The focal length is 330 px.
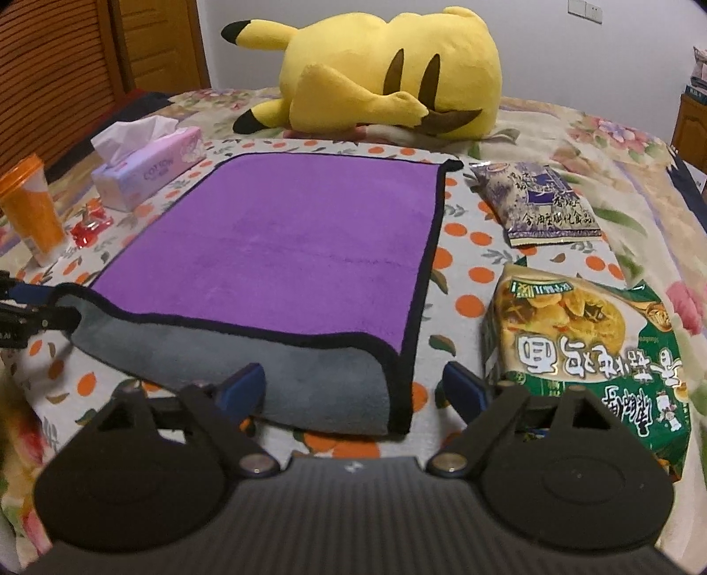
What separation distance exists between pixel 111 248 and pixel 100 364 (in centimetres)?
16.9

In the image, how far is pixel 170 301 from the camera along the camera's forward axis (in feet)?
0.747

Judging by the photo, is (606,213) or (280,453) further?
(606,213)

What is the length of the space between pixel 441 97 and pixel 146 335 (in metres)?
0.474

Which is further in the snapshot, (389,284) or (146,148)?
(146,148)

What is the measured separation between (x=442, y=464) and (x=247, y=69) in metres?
2.026

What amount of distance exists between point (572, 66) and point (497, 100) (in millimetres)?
1170

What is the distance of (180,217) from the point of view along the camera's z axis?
0.314 metres

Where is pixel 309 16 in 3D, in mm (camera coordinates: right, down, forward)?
(-226, -1361, 1189)

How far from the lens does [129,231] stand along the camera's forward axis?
314mm

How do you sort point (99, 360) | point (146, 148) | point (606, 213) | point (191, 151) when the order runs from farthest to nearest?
point (191, 151)
point (146, 148)
point (606, 213)
point (99, 360)

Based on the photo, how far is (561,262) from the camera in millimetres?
251

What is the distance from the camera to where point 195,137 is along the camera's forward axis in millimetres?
405

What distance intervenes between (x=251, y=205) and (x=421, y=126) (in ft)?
0.961

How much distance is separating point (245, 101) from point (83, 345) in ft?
2.638

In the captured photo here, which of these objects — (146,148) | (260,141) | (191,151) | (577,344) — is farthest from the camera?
(260,141)

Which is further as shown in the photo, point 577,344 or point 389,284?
point 389,284

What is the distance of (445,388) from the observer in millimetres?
140

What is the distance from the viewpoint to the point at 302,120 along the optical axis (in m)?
0.468

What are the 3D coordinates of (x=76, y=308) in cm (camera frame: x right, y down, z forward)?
(-21.6, 1.3, 18.6)

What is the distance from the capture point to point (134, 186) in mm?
339

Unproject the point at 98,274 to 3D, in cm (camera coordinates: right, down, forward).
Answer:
(-26.6, -1.8, 26.2)

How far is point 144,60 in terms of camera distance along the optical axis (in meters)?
1.065
